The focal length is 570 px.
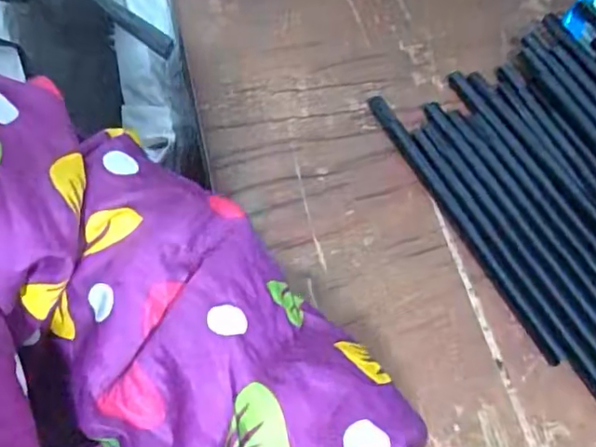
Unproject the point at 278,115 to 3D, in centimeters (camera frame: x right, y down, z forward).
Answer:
(-1.5, -8.4, 44.2)

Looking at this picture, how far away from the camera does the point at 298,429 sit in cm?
20.2

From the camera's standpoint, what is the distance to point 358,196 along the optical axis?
413 millimetres

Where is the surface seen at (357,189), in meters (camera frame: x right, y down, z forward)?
(0.043, -0.025, 0.416)

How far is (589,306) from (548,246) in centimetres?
4.9

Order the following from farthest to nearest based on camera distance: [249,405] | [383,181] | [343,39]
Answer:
1. [343,39]
2. [383,181]
3. [249,405]

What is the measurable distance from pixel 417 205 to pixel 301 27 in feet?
0.628

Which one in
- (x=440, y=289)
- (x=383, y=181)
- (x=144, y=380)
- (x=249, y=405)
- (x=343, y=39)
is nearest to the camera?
(x=249, y=405)

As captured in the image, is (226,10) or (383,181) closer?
(383,181)

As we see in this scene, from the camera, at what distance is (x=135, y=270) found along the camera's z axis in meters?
0.247

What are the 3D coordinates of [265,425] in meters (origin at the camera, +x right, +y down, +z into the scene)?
(-0.011, 0.071, 0.199)

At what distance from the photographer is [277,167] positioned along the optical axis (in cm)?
41.9

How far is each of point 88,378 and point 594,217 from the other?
358 mm

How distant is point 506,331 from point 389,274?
0.273 feet

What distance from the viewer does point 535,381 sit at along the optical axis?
356mm

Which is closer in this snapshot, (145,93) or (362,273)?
(362,273)

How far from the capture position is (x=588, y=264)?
1.309ft

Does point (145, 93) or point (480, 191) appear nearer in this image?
point (480, 191)

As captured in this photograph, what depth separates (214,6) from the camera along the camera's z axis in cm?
49.2

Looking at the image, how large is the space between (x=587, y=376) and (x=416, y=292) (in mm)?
116

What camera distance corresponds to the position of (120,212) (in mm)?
257

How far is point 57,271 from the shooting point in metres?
0.227

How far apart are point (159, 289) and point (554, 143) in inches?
13.41
